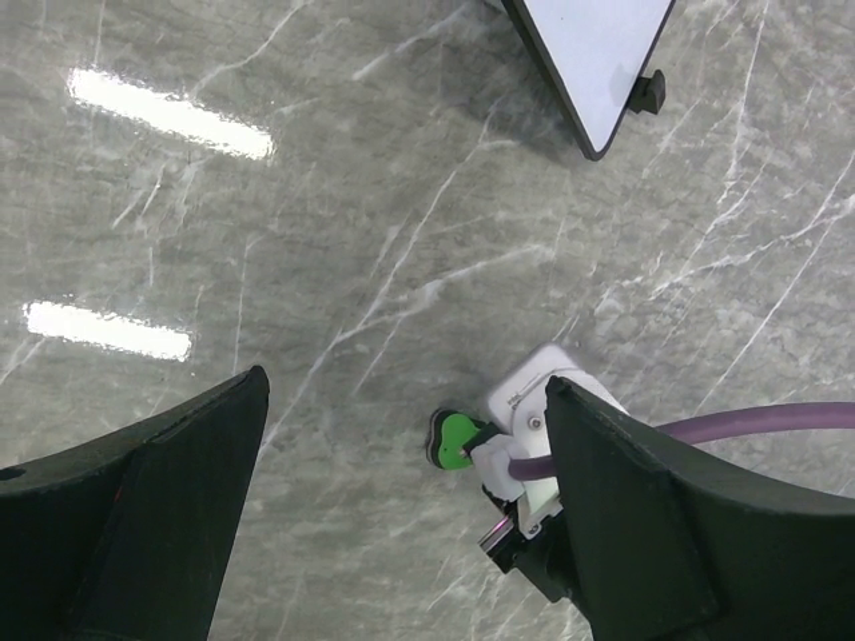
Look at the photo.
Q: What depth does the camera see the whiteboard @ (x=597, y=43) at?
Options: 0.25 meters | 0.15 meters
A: 0.25 meters
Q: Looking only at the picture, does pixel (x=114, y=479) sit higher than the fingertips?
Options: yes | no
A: no
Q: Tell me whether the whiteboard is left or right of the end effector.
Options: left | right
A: right
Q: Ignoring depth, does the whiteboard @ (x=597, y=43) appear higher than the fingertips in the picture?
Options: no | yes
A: yes
